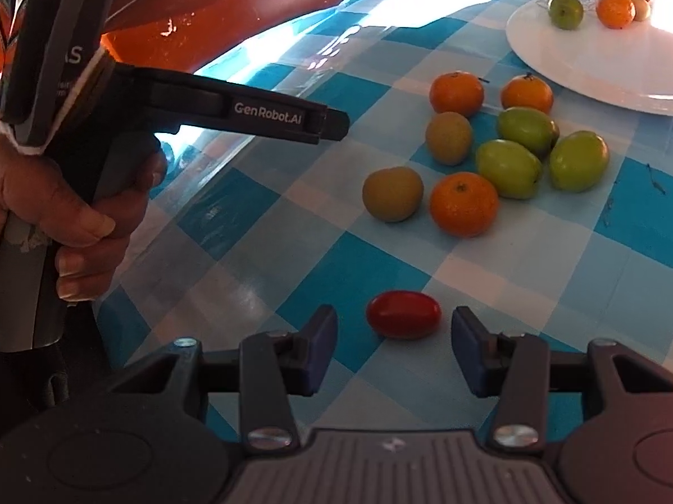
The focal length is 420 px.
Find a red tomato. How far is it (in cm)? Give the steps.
Pixel: (396, 314)
Endpoints: (365, 312), (440, 317)
Apparent span = √((440 - 365)² + (317 - 312)²) = 75 px
Physical span ≈ 3.1 cm
Distance = focal length · physical span / apparent span = 420 · 3.1 / 75 = 17.4 cm
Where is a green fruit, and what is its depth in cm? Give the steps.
Pixel: (508, 165)
Endpoints: (499, 194), (514, 142)
Apparent span = √((514 - 499)² + (194 - 142)²) = 54 px
Physical span ≈ 2.7 cm
Distance = focal length · physical span / apparent span = 420 · 2.7 / 54 = 21.0 cm
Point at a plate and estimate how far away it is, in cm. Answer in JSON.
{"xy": [642, 65], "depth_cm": 24.8}
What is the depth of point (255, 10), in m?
0.370
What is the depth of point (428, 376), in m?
0.163
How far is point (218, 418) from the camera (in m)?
0.168
